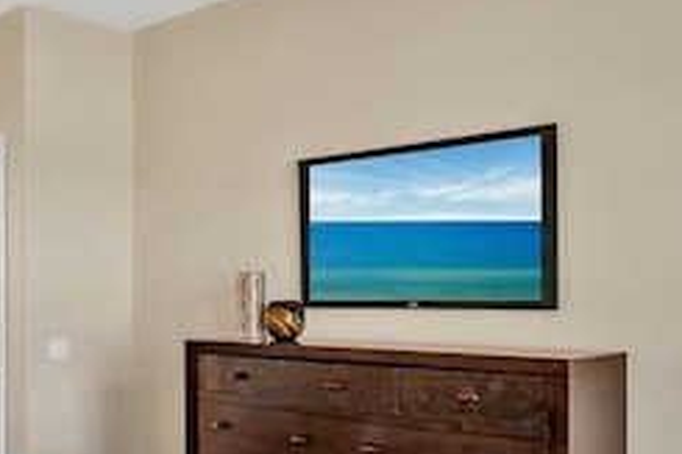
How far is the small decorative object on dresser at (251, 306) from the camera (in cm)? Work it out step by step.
Opposite edges: (250, 270), (251, 341)
Physical size ≈ 31.7 cm
Size in pixels = √((251 − 250)² + (341 − 270)²) = 71 px
Focal length ≈ 830 px
Distance = focal length × physical size ÷ size in pixels = 830 × 31.7 ÷ 71 = 370.6 cm
